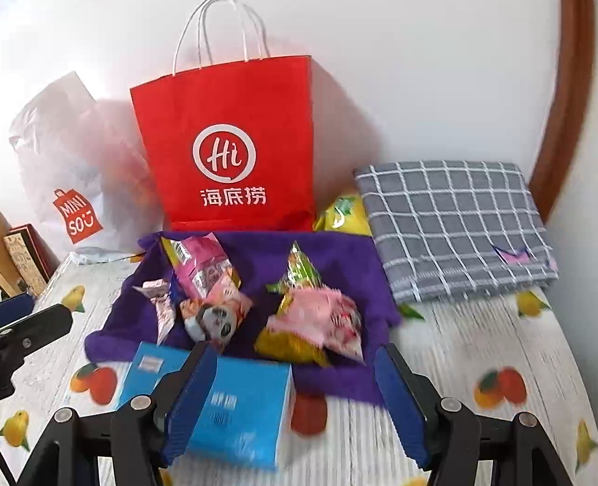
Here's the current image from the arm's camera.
**Quick one: depth of pixel (395, 470)? Give it in mm. Tell me briefly.**
187 mm or so.

**Need to know if pixel (225, 484) is further from the camera than pixel (229, 256).**
No

**How much is the distance from pixel (405, 417) to pixel (395, 470)? Give it in mm. Tell me briefly.**
Approximately 196 mm.

**Is the separation between pixel (405, 417) and the camera under 200 mm?**
Yes

**Please identify which of pixel (168, 237) and pixel (374, 44) is nearest the camera. Tell me briefly.**
It's pixel (374, 44).

**Can you estimate how far pixel (374, 44) is from pixel (229, 256)? Give it in mm. Tell me briefly.**
Approximately 389 mm.

**How long would a straight line from pixel (225, 484) to pixel (168, 237) be? Give it in mm. Tell me briefly.**
Roughly 356 mm in a straight line.

